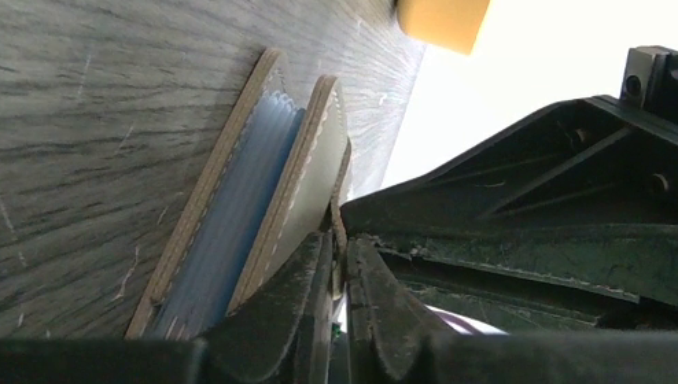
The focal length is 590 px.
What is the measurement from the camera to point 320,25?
6.48 inches

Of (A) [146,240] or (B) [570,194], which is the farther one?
(B) [570,194]

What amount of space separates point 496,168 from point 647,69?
0.05 meters

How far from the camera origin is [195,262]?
110 mm

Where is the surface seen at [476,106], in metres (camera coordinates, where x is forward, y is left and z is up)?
(0.675, -0.158, 0.098)

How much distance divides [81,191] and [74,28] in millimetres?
22

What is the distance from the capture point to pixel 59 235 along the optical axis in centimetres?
7.4

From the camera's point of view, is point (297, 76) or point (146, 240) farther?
point (297, 76)

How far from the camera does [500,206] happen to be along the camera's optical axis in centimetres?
14.9

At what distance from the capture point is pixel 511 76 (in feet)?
2.17

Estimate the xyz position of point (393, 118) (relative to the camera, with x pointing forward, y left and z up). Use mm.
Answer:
(535, -49, 66)

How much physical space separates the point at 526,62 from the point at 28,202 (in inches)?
25.85

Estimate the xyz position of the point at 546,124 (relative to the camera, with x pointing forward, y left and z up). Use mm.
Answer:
(168, -59, 19)

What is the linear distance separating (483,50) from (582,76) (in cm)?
11.2

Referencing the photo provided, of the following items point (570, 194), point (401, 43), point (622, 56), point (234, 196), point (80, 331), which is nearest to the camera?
point (80, 331)

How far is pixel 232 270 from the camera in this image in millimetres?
109

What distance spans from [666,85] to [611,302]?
0.06 m

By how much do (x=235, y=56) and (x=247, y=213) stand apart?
0.097ft

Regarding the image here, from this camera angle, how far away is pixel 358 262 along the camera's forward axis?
0.12m

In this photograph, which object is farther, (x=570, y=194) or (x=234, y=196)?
(x=570, y=194)

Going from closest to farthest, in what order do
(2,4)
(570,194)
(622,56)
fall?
(2,4)
(570,194)
(622,56)

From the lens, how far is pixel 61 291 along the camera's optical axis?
79 millimetres

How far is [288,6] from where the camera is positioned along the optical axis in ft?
0.43
